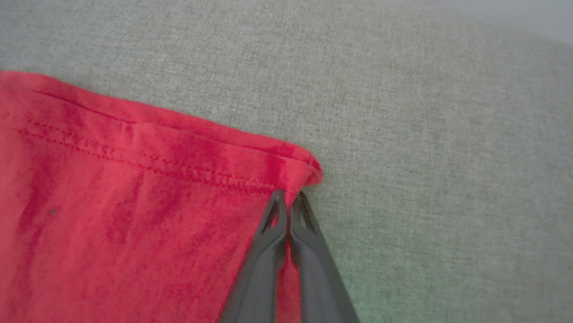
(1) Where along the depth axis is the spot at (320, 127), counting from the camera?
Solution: about 13.3 cm
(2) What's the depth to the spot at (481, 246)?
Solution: about 11.7 cm
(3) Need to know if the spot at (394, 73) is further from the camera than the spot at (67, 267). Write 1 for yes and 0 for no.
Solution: 1
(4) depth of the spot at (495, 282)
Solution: about 11.3 cm
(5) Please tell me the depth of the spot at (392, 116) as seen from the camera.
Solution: about 13.6 cm
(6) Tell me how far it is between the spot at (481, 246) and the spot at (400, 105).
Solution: about 8.5 cm
